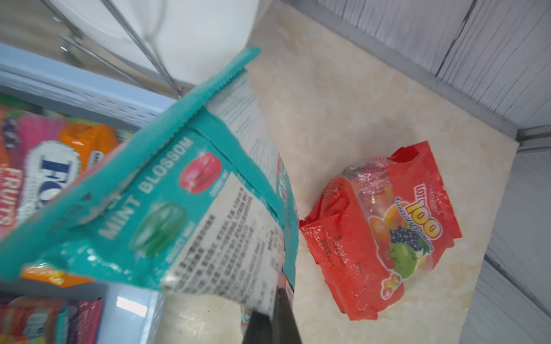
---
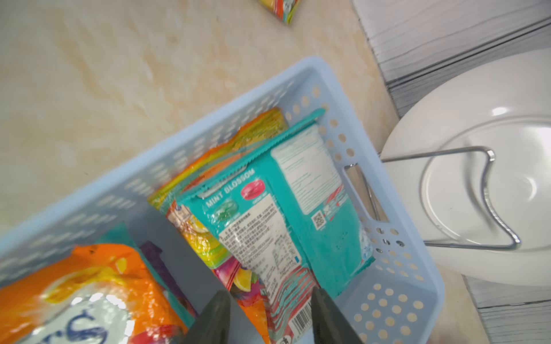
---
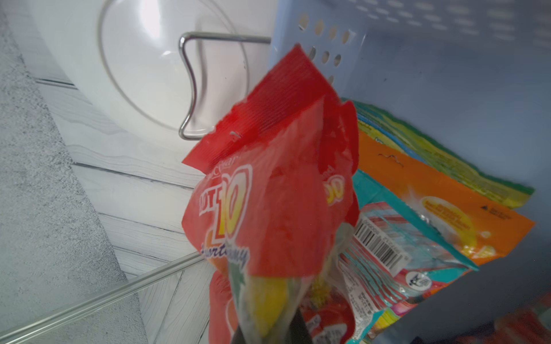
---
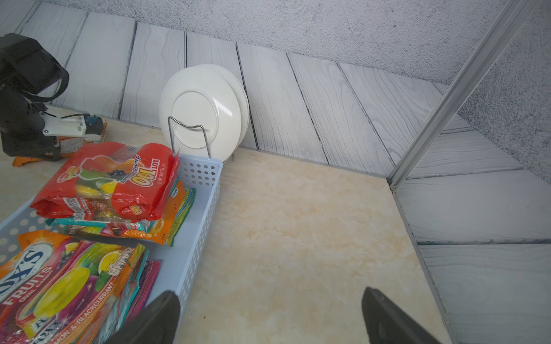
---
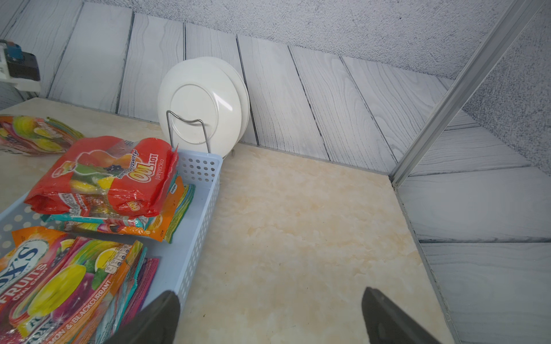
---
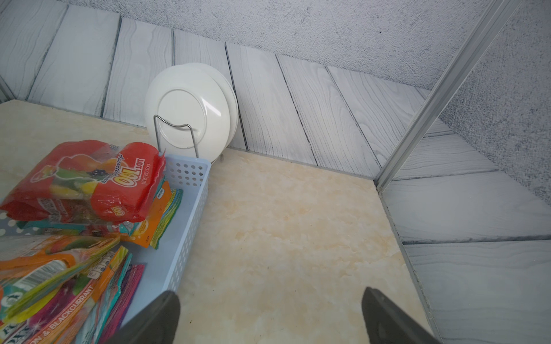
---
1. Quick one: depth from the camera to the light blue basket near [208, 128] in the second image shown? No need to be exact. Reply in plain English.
Around 11 cm.
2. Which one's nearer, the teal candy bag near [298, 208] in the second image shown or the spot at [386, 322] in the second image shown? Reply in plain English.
The teal candy bag near [298, 208] in the second image shown is closer to the camera.
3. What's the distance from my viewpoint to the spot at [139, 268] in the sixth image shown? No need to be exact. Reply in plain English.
That's 30 cm.
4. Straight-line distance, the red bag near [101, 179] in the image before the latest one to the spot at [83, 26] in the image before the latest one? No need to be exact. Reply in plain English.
roughly 50 cm
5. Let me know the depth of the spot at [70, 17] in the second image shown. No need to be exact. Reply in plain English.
Approximately 15 cm.
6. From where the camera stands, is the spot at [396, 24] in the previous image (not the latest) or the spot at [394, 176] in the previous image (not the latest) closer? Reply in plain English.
The spot at [396, 24] in the previous image (not the latest) sits closer.
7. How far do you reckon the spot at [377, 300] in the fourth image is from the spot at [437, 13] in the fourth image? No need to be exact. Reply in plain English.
It's about 53 cm.
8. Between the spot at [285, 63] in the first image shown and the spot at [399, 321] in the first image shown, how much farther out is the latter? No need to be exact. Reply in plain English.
4 cm farther.
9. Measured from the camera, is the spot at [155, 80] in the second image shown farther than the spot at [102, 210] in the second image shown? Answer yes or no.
yes
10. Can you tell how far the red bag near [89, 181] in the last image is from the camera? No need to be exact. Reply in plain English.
It's about 26 cm away.
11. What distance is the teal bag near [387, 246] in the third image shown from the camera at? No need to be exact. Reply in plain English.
I'd say 13 cm.
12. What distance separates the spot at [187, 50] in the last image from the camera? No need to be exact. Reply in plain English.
Close to 47 cm.
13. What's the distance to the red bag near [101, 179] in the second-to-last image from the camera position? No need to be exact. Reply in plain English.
It's about 26 cm away.
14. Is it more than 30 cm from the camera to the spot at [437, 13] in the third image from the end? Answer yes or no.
yes
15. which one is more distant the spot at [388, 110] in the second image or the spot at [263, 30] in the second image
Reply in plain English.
The spot at [388, 110] in the second image is the farther one.
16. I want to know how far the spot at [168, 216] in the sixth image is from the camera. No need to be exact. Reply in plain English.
That's 36 cm.
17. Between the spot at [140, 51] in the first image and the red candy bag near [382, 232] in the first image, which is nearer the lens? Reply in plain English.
The spot at [140, 51] in the first image is the nearer one.
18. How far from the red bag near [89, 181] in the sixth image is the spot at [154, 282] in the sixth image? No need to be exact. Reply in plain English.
16 cm
